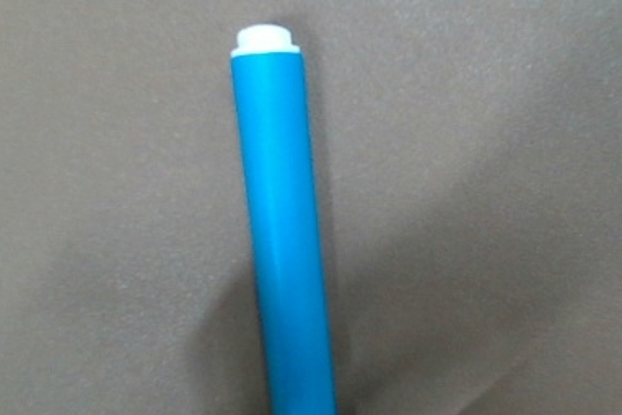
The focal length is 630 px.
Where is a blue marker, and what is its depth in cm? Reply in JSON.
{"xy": [266, 59], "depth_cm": 12.7}
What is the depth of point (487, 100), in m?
0.142
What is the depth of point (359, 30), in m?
0.140
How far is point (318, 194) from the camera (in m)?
0.148
